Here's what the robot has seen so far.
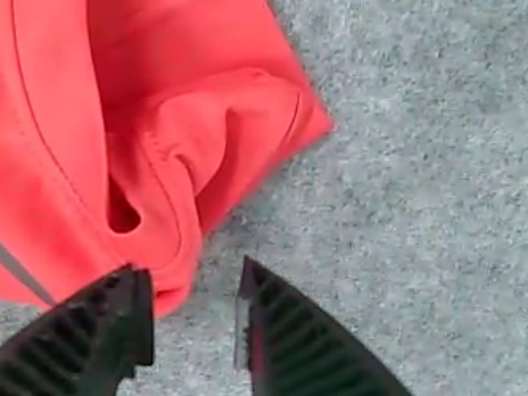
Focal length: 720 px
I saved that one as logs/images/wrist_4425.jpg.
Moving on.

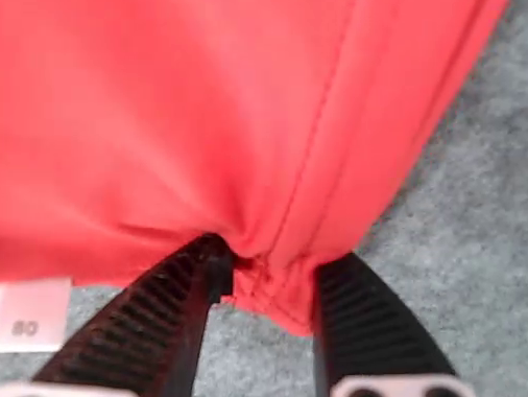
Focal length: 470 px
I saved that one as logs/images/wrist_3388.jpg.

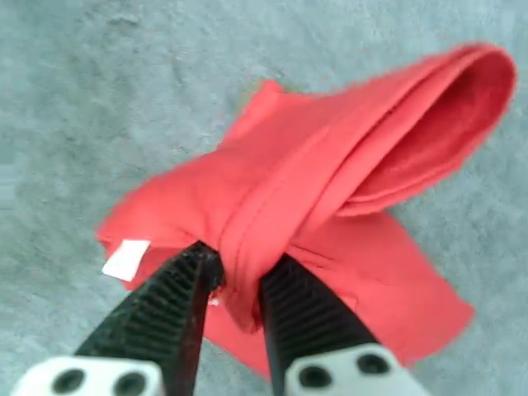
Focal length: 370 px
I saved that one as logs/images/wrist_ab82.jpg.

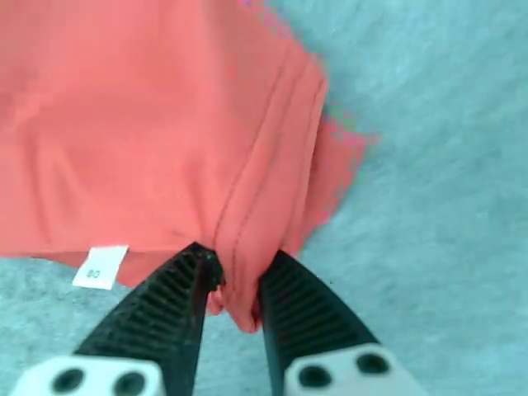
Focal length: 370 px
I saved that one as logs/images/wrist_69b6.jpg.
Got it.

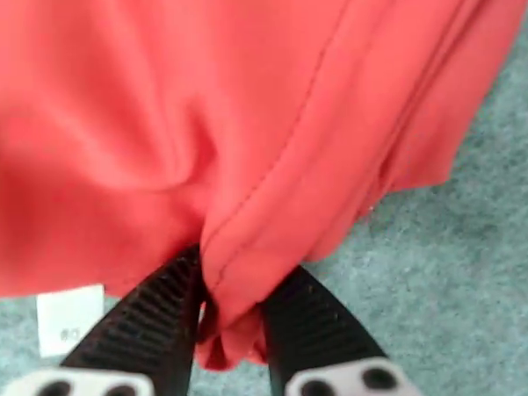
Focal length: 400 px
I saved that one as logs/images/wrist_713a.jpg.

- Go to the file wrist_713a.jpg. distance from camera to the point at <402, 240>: 13.0cm
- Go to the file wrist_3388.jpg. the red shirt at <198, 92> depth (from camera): 10.2cm
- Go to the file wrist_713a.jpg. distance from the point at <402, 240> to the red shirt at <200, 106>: 7.8cm
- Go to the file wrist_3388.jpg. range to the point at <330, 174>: 10.6cm
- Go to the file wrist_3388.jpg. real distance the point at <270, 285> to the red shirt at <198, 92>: 5.2cm
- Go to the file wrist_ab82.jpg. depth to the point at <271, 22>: 20.4cm
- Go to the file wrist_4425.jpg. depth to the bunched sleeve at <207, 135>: 20.0cm
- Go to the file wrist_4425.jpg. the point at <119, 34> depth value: 21.4cm
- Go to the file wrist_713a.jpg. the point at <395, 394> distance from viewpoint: 7.3cm
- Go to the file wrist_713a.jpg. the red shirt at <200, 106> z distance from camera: 9.9cm
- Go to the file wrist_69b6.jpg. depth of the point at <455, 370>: 25.6cm
